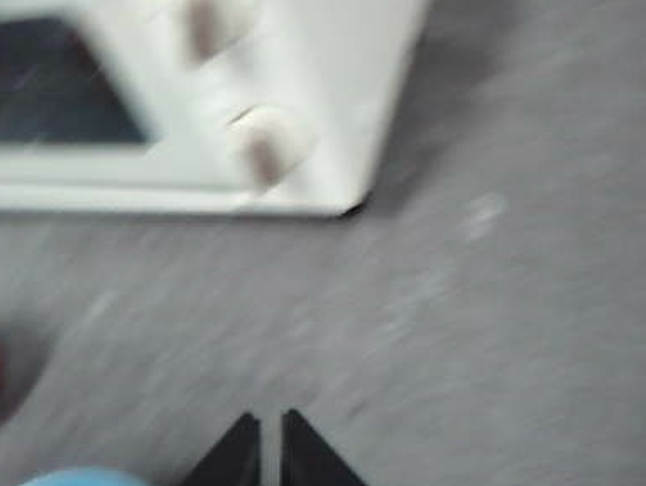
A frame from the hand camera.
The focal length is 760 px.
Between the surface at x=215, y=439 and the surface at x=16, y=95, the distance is 0.209 meters.
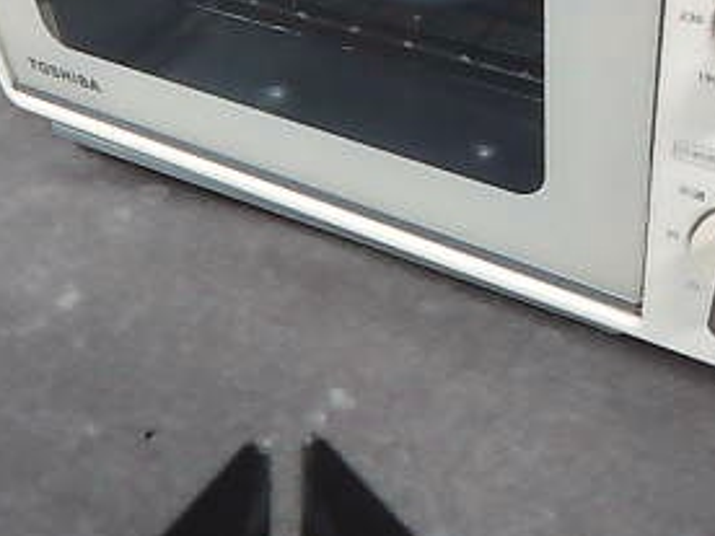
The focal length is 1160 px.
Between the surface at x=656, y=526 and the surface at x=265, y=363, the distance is 0.144 meters.
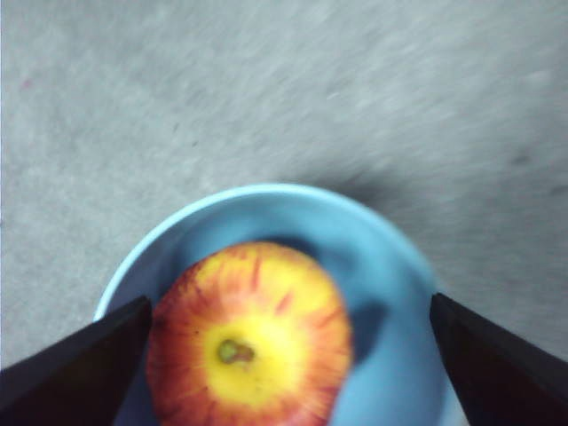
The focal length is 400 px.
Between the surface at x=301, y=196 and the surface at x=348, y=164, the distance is 0.063 meters.
